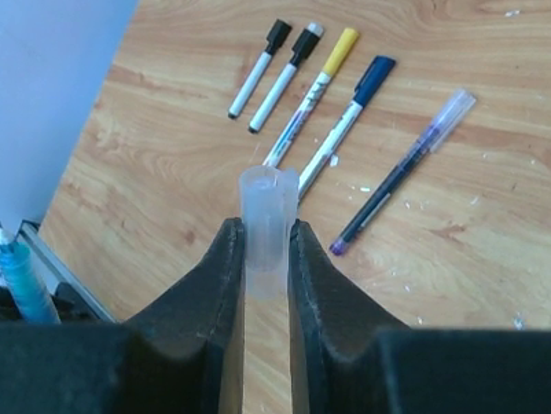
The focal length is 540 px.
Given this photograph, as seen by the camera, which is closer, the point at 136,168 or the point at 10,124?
the point at 136,168

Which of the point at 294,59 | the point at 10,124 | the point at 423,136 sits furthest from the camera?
the point at 10,124

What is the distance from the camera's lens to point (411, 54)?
386 millimetres

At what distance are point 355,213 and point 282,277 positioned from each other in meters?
0.24

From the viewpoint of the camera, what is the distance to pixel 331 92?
43.2cm

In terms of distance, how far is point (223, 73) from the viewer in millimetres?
551

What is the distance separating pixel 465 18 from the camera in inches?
14.24

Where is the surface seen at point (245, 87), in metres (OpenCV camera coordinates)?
(-0.029, -0.114, 0.503)

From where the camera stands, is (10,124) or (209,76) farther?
(10,124)

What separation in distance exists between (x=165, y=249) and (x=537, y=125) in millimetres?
357

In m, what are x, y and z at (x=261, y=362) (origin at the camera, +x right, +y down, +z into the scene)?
(-0.010, 0.115, 0.408)

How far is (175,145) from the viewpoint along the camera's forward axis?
577 millimetres

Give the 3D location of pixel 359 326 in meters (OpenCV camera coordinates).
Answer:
(0.012, 0.017, 0.080)

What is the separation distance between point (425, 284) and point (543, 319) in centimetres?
7.1

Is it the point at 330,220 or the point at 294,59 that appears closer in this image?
the point at 330,220

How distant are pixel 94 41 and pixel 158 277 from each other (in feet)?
1.45

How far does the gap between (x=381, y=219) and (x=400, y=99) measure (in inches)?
3.50

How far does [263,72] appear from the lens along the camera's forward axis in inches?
19.80

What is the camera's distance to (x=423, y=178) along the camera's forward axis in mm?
353

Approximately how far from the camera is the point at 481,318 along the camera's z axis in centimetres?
30.4

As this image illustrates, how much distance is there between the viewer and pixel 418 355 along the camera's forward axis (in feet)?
0.12

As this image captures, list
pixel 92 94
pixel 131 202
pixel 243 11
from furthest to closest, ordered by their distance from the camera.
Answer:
1. pixel 92 94
2. pixel 131 202
3. pixel 243 11

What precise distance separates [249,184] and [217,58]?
1.509 feet
